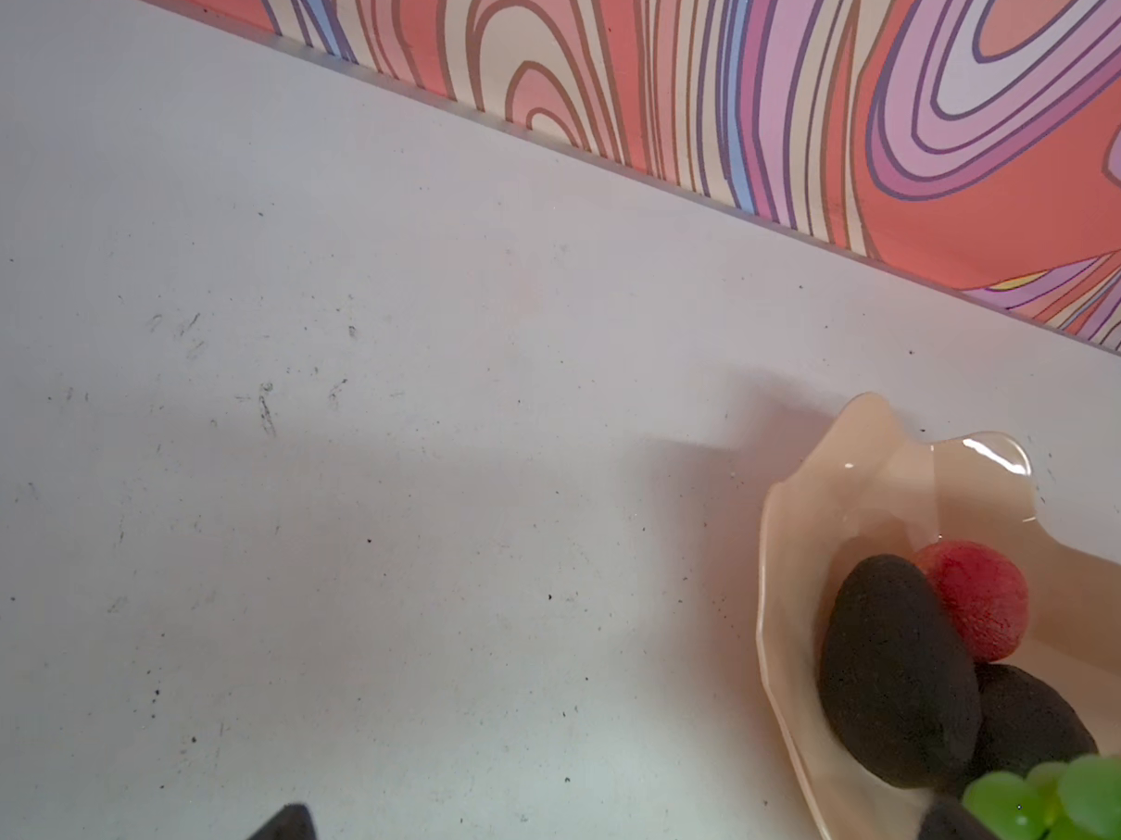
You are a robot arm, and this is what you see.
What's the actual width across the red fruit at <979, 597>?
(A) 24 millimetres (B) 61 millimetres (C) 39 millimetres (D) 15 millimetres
C
